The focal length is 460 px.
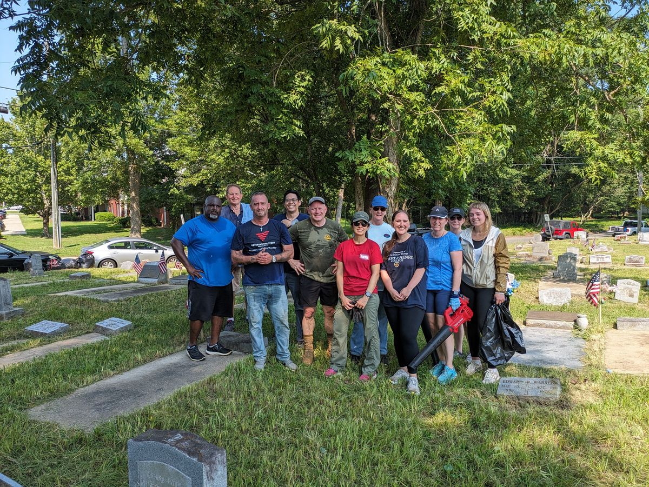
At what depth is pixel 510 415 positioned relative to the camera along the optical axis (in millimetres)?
4203

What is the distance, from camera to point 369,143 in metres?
10.4

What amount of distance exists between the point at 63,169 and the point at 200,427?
128ft

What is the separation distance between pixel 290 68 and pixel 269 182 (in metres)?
12.7

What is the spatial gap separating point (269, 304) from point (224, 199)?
76.1ft

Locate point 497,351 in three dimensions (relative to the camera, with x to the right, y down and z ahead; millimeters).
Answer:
(1919, 1195, 5164)

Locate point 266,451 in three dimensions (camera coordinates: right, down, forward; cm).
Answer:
(-45, 160, 358)

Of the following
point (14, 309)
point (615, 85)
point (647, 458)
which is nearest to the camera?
point (647, 458)

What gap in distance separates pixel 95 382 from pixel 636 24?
41.7 feet

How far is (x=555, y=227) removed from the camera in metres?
37.1

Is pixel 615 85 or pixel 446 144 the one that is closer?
pixel 615 85

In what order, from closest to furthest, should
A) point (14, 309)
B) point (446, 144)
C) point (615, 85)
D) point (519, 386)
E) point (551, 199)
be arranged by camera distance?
point (519, 386) → point (14, 309) → point (615, 85) → point (446, 144) → point (551, 199)

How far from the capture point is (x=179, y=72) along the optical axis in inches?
357

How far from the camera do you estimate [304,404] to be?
4457 mm

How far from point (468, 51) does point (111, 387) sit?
10486mm

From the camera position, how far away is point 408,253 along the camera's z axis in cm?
502

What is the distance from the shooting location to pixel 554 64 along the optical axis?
30.4 ft

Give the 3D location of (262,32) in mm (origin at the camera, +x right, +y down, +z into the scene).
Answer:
(-1483, -5051, 11133)

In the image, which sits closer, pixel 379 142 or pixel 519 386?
pixel 519 386

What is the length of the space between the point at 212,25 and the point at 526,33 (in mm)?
8017

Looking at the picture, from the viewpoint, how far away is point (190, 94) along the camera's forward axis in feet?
56.2

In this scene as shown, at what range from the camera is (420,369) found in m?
5.44

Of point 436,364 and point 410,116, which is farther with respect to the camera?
point 410,116
